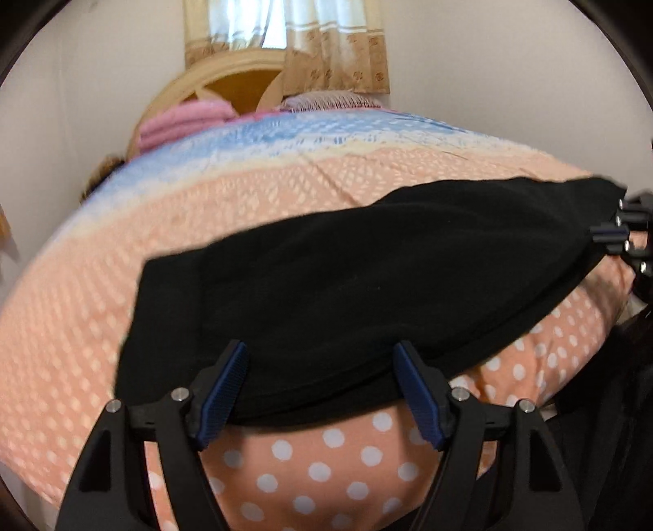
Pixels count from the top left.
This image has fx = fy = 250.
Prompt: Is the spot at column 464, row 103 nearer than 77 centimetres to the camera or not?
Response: no

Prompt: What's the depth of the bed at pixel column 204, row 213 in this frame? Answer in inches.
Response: approximately 11.0 inches

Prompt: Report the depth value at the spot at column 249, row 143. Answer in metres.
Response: approximately 0.566 metres

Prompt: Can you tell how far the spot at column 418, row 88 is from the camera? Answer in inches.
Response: approximately 62.7 inches

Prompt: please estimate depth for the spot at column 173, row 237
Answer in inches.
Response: approximately 9.6 inches

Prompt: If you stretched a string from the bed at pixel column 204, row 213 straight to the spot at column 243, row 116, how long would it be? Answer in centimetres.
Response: approximately 155.7 centimetres

